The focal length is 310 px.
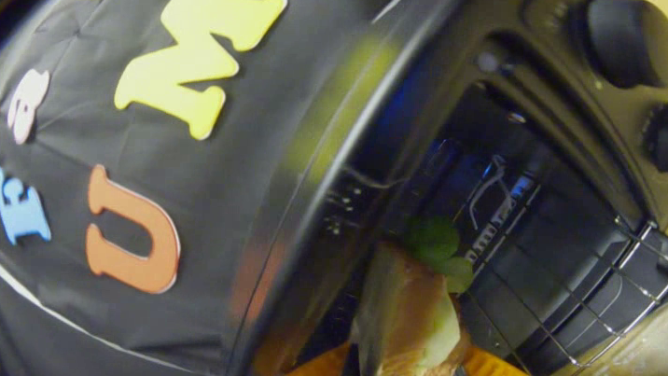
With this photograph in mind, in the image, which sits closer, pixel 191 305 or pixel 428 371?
pixel 428 371

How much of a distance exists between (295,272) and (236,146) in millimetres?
546

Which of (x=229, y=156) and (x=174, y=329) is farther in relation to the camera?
(x=174, y=329)

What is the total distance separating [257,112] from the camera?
0.558 meters

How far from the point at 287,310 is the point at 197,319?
0.763m

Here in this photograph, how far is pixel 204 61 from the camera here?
21.31 inches

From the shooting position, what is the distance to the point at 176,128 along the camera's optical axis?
1.881ft

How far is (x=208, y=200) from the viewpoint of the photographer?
1.970ft

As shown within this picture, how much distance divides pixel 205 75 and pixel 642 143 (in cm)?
65.9

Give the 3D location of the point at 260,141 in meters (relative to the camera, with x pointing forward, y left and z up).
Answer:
(0.570, 0.142, 0.104)

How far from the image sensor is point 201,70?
0.547 metres

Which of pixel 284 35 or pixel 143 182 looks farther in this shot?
pixel 143 182

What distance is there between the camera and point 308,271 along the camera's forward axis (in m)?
0.075

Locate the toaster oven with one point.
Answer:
[529,166]

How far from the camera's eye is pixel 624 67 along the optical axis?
0.049m

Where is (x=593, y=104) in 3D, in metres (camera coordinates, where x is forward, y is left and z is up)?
(0.061, -0.071, 0.032)

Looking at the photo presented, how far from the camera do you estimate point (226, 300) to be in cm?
65.4

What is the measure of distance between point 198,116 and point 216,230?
27.4 cm
